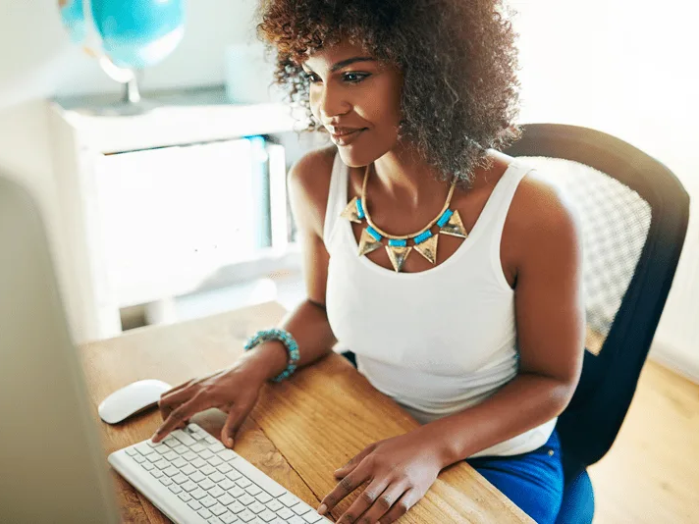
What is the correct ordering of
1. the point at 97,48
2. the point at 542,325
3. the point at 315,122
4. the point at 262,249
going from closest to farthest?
the point at 542,325, the point at 315,122, the point at 97,48, the point at 262,249

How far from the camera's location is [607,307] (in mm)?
1072

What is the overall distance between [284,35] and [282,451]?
23.2 inches

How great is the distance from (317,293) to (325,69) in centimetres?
40

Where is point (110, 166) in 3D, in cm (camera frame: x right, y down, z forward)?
(-64, -26, 194)

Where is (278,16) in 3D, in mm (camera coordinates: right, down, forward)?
(-105, -362, 1066)

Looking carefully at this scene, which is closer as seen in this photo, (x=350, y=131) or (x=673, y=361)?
(x=350, y=131)

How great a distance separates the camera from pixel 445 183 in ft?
3.61

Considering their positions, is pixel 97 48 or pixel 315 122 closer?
pixel 315 122

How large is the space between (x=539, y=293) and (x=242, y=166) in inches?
51.4

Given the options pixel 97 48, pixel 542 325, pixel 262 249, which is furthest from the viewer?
pixel 262 249

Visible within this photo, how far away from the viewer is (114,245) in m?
2.04

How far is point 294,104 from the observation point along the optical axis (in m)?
2.06

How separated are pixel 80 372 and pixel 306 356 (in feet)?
2.84

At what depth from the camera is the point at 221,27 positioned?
2310 millimetres

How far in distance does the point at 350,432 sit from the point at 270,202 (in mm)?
1360

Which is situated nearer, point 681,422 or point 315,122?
point 315,122

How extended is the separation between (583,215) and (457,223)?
0.21m

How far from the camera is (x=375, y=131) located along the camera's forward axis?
1046 millimetres

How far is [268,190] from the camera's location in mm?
2212

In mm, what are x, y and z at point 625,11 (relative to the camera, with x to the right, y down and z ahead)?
(916, -831, 2416)

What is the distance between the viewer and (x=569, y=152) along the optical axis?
1.11 meters

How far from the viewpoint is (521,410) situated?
3.30 feet
